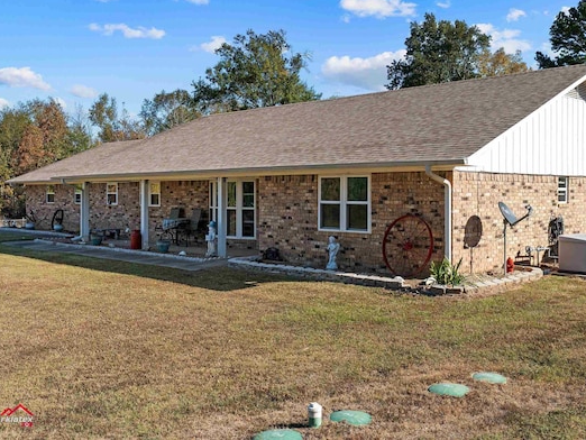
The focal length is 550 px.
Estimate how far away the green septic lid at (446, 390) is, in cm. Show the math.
Edge pixels: (428, 387), (469, 392)
True size ≈ 37.4 cm
Size in the image = √((469 − 428)² + (392 − 387)²) = 41 px
Depth = focal length × true size / size in the image = 550 × 37.4 / 41 = 501.7 cm
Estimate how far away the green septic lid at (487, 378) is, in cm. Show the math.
Edge pixels: (471, 375), (507, 380)
True size ≈ 35.1 cm
Size in the image = √((507 − 471)² + (380 − 375)²) = 36 px
Depth = focal length × true size / size in the image = 550 × 35.1 / 36 = 536.2 cm
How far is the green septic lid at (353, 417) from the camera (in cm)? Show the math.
Edge pixels: (330, 415), (372, 420)
True size ≈ 33.7 cm
Size in the image = √((372 − 330)² + (420 − 415)²) = 42 px
Depth = focal length × true size / size in the image = 550 × 33.7 / 42 = 441.3 cm
